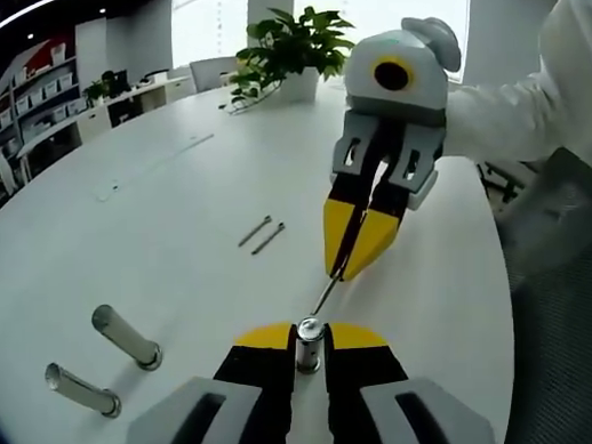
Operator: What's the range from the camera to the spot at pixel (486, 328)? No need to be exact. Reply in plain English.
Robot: Maybe 155 millimetres.
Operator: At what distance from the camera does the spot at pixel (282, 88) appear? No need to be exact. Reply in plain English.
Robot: Roughly 728 millimetres from the viewpoint.
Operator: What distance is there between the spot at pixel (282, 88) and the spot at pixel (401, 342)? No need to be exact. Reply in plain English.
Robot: I'd say 799 millimetres.
